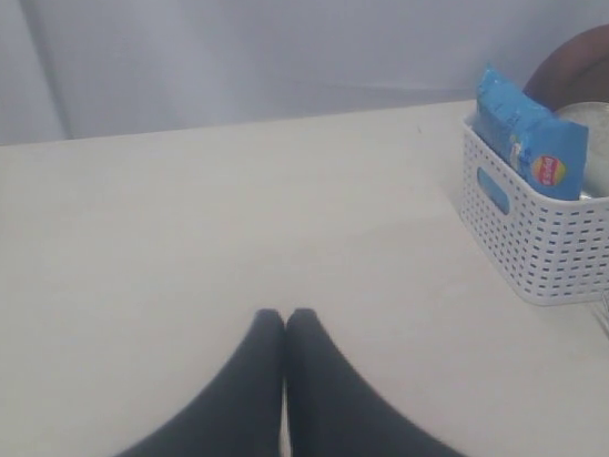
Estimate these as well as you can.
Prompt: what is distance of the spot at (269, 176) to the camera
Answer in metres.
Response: 0.550 m

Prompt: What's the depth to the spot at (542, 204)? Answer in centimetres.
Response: 33.5 cm

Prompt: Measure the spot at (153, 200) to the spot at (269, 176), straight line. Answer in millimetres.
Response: 116 mm

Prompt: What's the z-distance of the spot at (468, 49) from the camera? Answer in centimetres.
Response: 95.2 cm

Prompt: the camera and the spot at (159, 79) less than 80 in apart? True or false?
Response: True

